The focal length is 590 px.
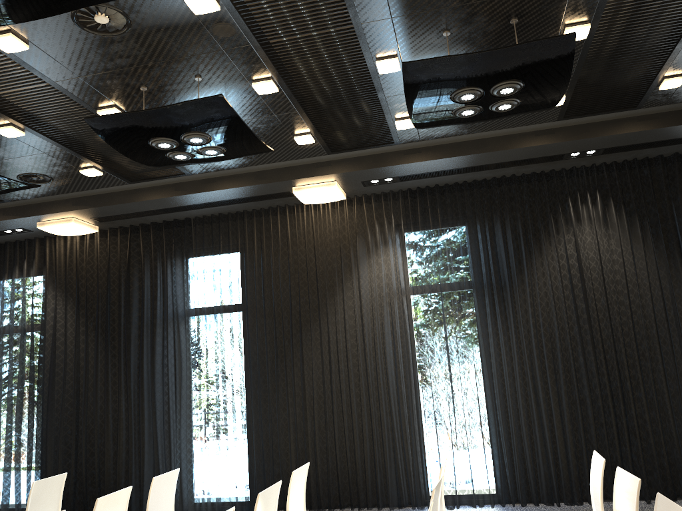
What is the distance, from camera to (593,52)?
441 cm

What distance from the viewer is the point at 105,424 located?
6.99 metres

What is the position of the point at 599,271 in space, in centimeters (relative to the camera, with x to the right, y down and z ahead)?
(270, 16, 616)

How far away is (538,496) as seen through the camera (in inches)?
236

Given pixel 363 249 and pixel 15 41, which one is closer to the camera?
pixel 15 41

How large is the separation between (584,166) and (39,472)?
7209 millimetres

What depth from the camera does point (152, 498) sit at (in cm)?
402

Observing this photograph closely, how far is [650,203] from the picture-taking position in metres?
6.21

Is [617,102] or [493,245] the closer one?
[617,102]

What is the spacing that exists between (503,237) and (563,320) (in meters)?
1.07

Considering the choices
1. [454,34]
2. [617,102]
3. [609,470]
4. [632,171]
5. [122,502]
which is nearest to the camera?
[122,502]

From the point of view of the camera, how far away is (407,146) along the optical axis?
5986 mm

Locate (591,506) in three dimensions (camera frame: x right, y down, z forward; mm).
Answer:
(2474, 2480, 5842)

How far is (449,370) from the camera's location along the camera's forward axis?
629cm

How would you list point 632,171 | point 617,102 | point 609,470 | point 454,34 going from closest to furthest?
point 454,34 → point 617,102 → point 609,470 → point 632,171

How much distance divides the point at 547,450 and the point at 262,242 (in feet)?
12.6

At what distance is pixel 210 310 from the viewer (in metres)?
7.11

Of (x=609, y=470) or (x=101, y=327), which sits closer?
(x=609, y=470)

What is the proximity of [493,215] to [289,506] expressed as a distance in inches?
158

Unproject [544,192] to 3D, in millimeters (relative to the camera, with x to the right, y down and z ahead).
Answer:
(2220, -687, 6446)

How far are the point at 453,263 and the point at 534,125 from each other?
1.69 metres

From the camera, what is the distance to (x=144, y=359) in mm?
7064

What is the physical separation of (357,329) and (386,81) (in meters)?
2.94
